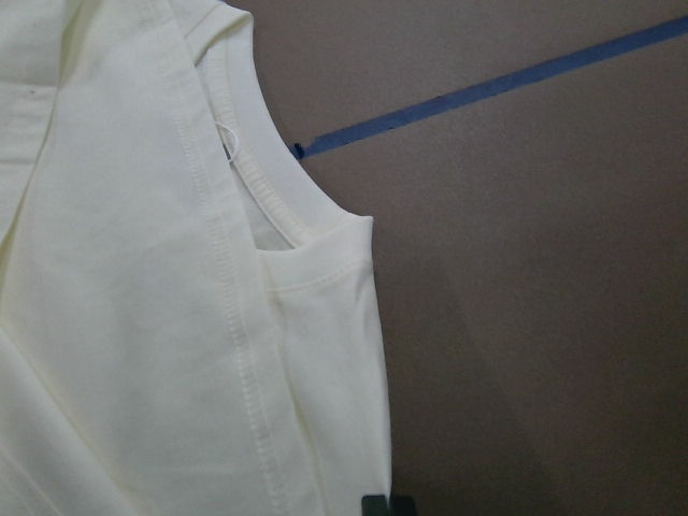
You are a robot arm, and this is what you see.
| measured depth of the surface at x=53, y=178 (cm) | 27.4 |
| distant one of the surface at x=482, y=268, the surface at x=200, y=173 | surface at x=200, y=173 |
| depth reading for the surface at x=48, y=248 (cm) | 26.1 |
| viewer distance to the surface at x=135, y=485 (cm) | 21.4 |
